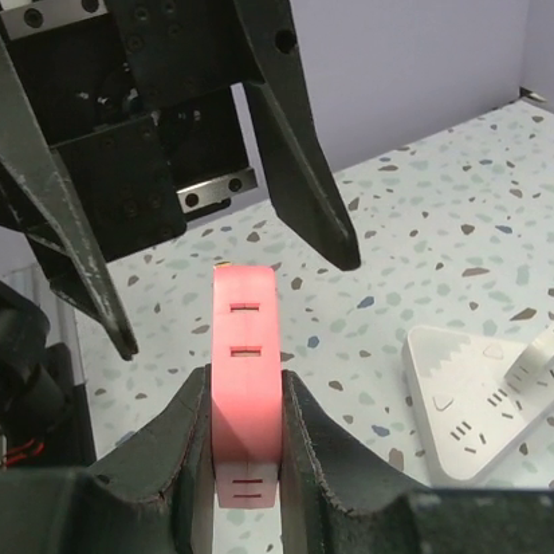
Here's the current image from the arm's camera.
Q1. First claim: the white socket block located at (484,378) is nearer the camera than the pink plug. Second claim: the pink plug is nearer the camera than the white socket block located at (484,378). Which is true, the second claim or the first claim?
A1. The second claim

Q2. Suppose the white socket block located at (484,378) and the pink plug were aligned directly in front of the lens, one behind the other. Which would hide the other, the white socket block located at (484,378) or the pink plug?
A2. The pink plug

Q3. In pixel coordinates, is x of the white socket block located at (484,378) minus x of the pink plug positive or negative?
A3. Positive

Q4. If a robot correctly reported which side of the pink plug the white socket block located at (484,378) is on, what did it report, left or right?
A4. Right

